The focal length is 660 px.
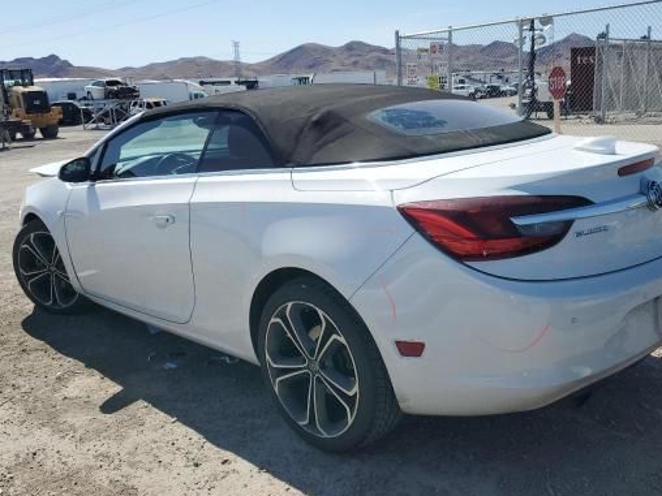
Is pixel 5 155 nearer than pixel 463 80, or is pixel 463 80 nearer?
pixel 5 155

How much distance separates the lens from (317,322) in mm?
2802

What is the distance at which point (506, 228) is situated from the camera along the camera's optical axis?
7.44 feet

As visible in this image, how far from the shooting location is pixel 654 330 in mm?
2527

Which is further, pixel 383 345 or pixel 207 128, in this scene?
pixel 207 128

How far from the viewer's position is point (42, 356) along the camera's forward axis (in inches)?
165

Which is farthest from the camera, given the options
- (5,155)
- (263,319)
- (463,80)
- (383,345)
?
(463,80)

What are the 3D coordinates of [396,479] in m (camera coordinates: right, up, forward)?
(0.27, -0.94, 2.65)

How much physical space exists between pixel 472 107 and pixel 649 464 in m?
1.94

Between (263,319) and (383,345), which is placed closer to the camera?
(383,345)

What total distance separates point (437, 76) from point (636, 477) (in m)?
11.2

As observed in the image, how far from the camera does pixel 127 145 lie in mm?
3973

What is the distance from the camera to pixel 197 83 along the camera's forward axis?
61.6 metres

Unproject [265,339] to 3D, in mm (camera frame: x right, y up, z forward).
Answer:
(-296, -411, 2973)

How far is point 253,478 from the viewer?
2759 mm

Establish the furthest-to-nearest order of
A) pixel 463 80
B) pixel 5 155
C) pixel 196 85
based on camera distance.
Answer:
pixel 196 85
pixel 463 80
pixel 5 155

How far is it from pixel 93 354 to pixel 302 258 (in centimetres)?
212

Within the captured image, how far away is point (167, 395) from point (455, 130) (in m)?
2.04

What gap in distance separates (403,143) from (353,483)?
142cm

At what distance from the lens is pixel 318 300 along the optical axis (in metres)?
2.65

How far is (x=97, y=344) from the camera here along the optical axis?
14.1ft

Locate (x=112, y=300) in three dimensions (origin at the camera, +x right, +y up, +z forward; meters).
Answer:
(-1.33, -0.32, 4.04)

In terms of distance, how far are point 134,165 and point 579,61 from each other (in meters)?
24.1
